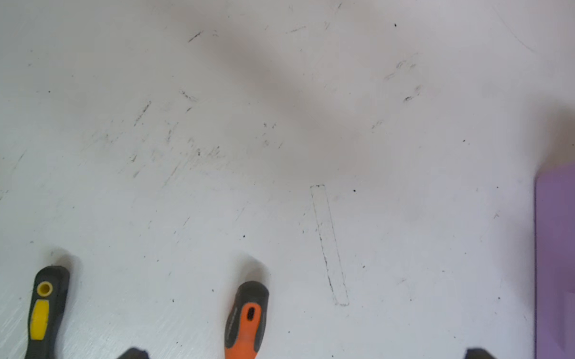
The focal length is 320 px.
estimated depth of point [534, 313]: 26.9 cm.
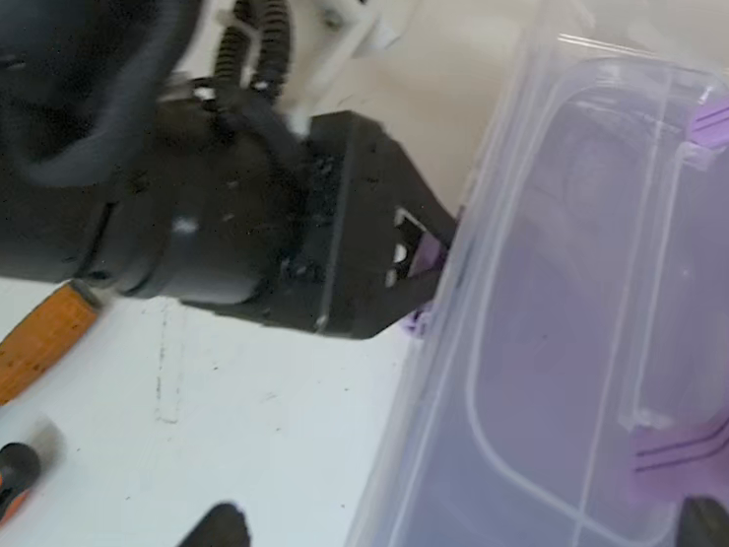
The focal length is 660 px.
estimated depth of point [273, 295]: 22.7 cm.
